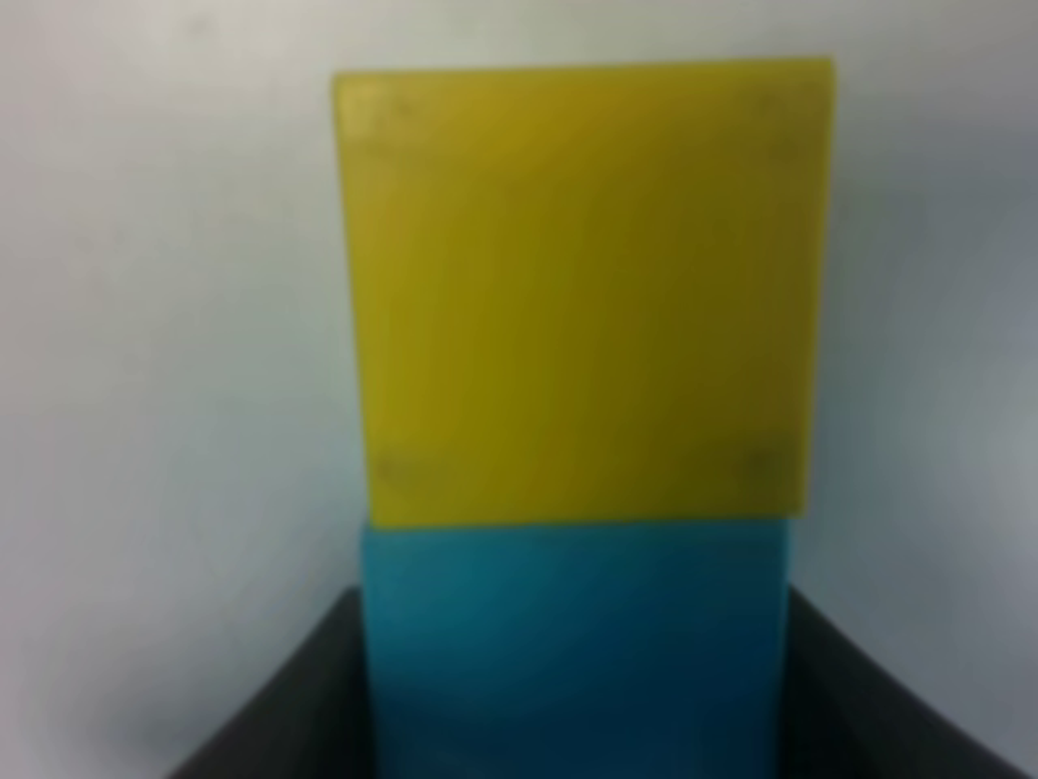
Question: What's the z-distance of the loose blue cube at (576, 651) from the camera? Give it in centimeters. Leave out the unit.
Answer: 10.2

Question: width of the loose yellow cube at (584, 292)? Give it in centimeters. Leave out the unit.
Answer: 4.3

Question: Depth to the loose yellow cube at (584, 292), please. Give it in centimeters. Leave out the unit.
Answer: 9.1

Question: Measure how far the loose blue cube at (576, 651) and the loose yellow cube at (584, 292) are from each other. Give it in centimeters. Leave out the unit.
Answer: 3.7

